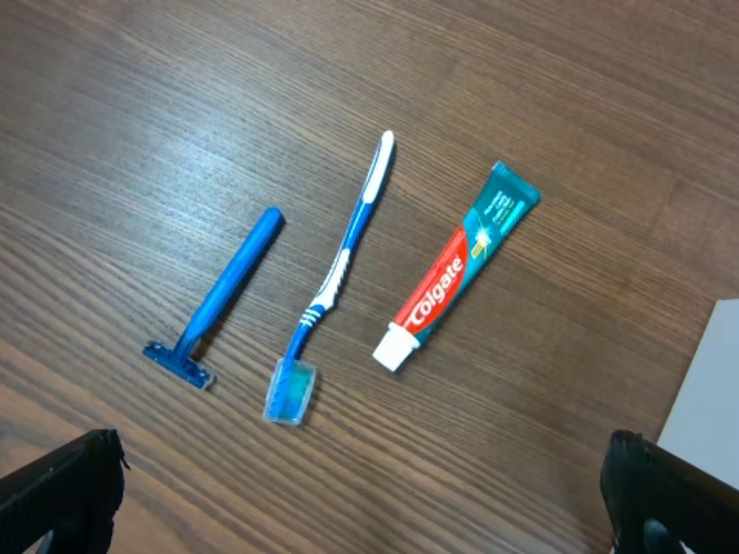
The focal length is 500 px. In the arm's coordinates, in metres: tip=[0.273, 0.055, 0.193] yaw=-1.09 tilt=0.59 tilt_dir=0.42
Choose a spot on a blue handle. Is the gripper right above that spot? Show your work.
Blue handle: pixel (253, 246)
Spot straight below the gripper: (349, 382)
Offset right in the image ≈ -0.057 m
Offset up in the image ≈ 0.078 m
Image right, in the arm's axes = (cos(yaw), sin(yaw)) = (cos(-1.09), sin(-1.09)) = (0.462, -0.887)
Image up, in the arm's axes = (-sin(yaw), cos(yaw)) = (0.887, 0.462)
Move = offset right × image right + offset up × image up = -0.057 × (0.462, -0.887) + 0.078 × (0.887, 0.462) = (0.043, 0.087) m
Goal = tip + move = (0.273, 0.055) + (0.043, 0.087) = (0.316, 0.142) m
Distance to move = √(0.043² + 0.087²) = 0.097 m
Lined up (within 0.02 m)? 0.097 ≥ 0.02, so no
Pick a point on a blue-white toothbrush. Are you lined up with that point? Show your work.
Blue-white toothbrush: pixel (291, 385)
Spot straight below the gripper: (349, 382)
Offset right in the image ≈ -0.034 m
Offset up in the image ≈ -0.002 m
Image right, in the arm's axes = (cos(yaw), sin(yaw)) = (cos(-1.09), sin(-1.09)) = (0.462, -0.887)
Image up, in the arm's axes = (-sin(yaw), cos(yaw)) = (0.887, 0.462)
Move = offset right × image right + offset up × image up = -0.034 × (0.462, -0.887) + (-0.002) × (0.887, 0.462) = (-0.017, 0.029) m
Goal = tip + move = (0.273, 0.055) + (-0.017, 0.029) = (0.256, 0.084) m
Distance to move = √((-0.017)² + 0.029²) = 0.034 m
Lined up (within 0.02 m)? 0.034 ≥ 0.02, so no
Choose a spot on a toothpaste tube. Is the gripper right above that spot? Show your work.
Toothpaste tube: pixel (507, 200)
Spot straight below the gripper: (349, 382)
Offset right in the image ≈ 0.094 m
Offset up in the image ≈ 0.110 m
Image right, in the arm's axes = (cos(yaw), sin(yaw)) = (cos(-1.09), sin(-1.09)) = (0.462, -0.887)
Image up, in the arm's axes = (-sin(yaw), cos(yaw)) = (0.887, 0.462)
Move = offset right × image right + offset up × image up = 0.094 × (0.462, -0.887) + 0.110 × (0.887, 0.462) = (0.141, -0.033) m
Goal = tip + move = (0.273, 0.055) + (0.141, -0.033) = (0.414, 0.022) m
Distance to move = √(0.141² + (-0.033)²) = 0.145 m
Lined up (within 0.02 m)? 0.145 ≥ 0.02, so no
